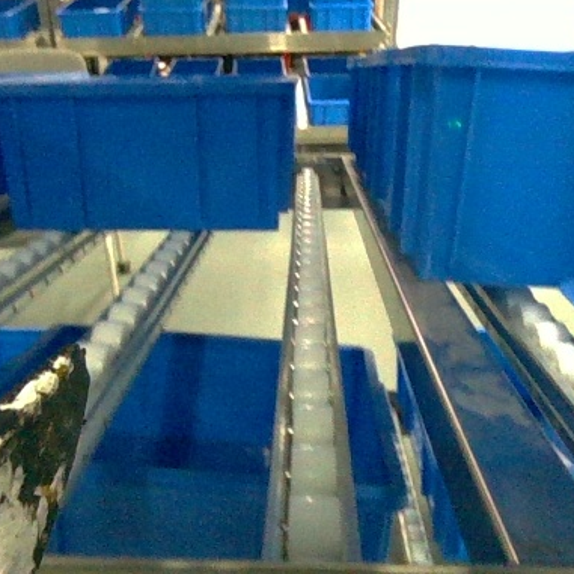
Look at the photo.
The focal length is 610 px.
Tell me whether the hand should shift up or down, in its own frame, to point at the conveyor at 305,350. down
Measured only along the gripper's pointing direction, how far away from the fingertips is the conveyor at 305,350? around 23.7 centimetres
